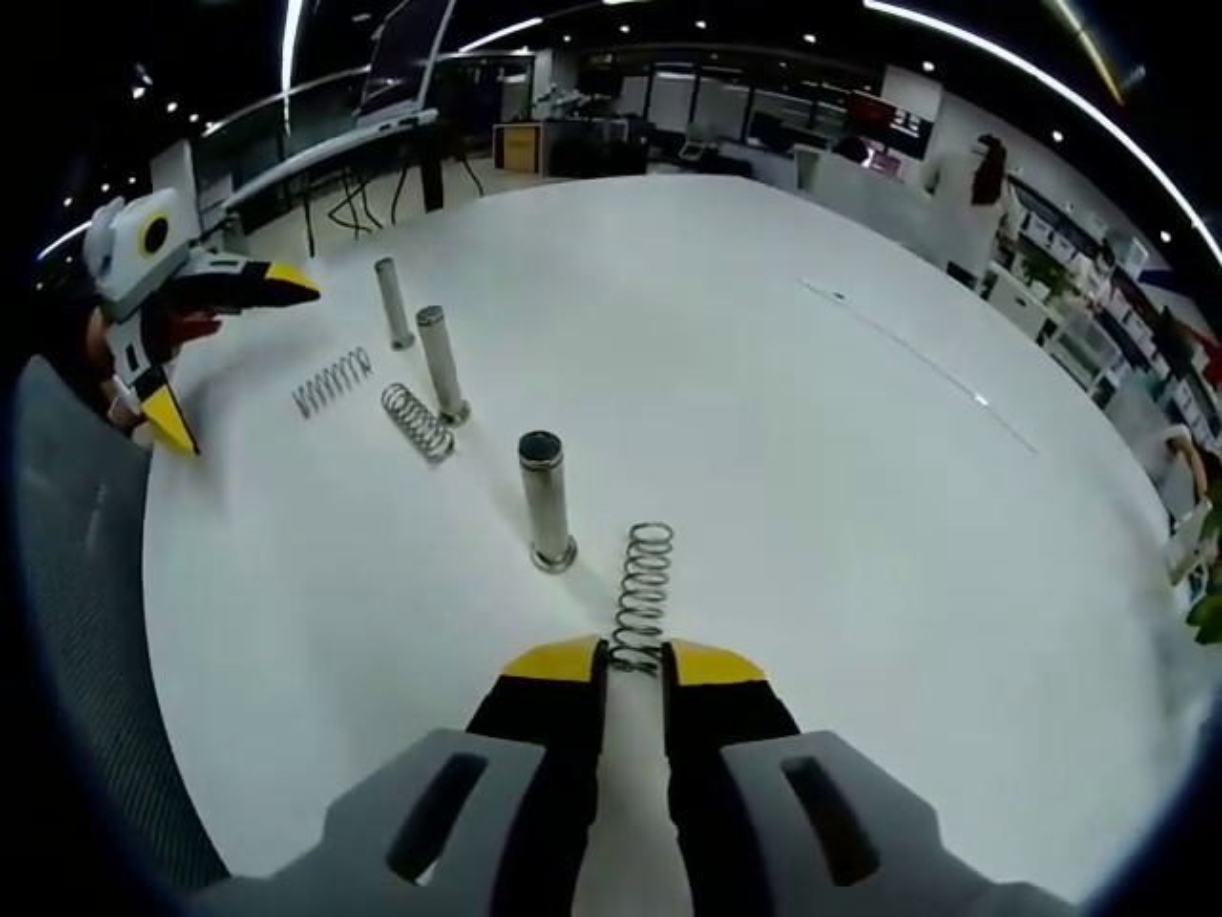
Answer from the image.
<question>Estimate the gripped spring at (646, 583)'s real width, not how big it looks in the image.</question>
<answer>1.6 centimeters.</answer>
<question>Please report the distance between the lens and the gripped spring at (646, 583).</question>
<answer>14.0 centimeters.</answer>
